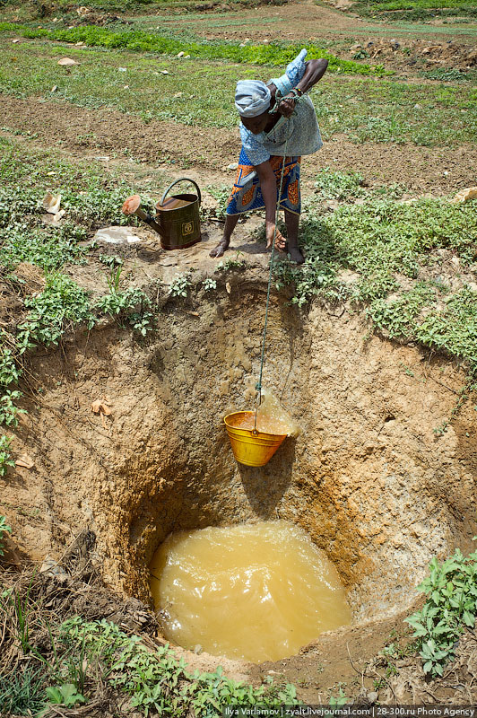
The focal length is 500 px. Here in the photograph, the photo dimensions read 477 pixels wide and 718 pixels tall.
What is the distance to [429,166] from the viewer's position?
5797 millimetres

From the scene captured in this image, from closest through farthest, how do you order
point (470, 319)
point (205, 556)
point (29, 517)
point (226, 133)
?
point (29, 517) → point (470, 319) → point (205, 556) → point (226, 133)

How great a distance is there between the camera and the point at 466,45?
10.3 metres

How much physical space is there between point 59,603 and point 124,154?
528cm

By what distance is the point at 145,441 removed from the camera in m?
3.97

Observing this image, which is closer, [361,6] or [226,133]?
[226,133]

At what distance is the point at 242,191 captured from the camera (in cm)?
399

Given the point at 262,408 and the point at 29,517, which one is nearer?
the point at 29,517

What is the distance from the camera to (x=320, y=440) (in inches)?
166

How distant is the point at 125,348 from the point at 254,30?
12789 mm

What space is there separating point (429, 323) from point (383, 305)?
0.37m

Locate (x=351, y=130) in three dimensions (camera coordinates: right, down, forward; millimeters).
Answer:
(1571, -3186, 6918)

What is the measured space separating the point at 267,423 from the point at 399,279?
167 centimetres

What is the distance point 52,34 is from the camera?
525 inches

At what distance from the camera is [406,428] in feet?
12.1

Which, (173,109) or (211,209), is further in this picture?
(173,109)

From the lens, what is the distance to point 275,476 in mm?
4578

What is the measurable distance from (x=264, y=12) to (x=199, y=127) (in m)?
11.1

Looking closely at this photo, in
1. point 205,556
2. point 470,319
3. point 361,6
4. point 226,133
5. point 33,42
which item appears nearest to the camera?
point 470,319

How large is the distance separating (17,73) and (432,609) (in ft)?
35.9

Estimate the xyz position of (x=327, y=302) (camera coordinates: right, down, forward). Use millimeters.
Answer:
(739, -464, 4102)

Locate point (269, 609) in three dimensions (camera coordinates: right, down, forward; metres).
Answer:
(0.24, 1.97, 3.88)

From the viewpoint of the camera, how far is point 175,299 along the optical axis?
13.5 ft
